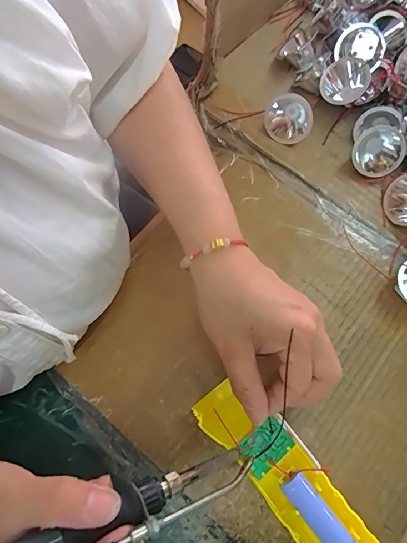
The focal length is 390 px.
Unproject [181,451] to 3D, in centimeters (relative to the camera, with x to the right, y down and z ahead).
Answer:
(-1.6, 13.1, 28.1)

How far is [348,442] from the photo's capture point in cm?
28.2

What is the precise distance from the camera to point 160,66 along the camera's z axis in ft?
0.879

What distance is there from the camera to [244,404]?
9.77 inches

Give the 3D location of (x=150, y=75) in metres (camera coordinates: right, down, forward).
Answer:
(-0.036, -0.134, 0.269)

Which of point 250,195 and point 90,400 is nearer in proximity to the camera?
point 90,400

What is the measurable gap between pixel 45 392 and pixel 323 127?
1.114 feet

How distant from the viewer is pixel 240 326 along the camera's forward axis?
9.27 inches

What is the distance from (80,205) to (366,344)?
0.241m

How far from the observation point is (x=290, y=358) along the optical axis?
230 millimetres

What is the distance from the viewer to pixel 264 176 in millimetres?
366

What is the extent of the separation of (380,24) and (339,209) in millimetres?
174

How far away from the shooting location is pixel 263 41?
1.312ft

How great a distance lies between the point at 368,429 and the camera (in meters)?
0.286

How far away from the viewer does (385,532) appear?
0.845ft

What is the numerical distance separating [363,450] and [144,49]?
321mm

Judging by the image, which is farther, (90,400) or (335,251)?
(335,251)

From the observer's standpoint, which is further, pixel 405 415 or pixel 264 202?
pixel 264 202

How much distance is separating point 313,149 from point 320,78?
2.44 inches

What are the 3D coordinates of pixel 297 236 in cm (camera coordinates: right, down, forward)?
(8.5, -3.1, 34.6)

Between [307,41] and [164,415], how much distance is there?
1.174 ft

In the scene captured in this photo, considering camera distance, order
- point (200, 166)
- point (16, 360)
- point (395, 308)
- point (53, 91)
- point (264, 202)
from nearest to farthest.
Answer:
point (53, 91) < point (16, 360) < point (200, 166) < point (395, 308) < point (264, 202)

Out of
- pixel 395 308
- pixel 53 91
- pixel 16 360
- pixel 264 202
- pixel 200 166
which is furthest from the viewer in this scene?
pixel 264 202
